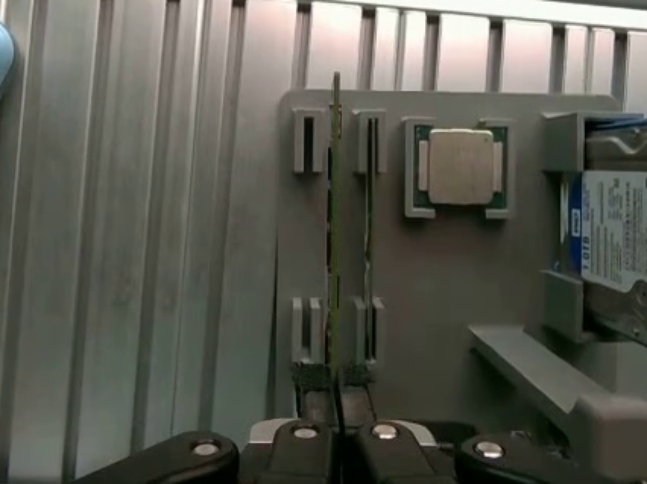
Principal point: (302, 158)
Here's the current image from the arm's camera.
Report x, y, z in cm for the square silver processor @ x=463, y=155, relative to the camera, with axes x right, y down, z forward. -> (9.3, -0.2, 34.5)
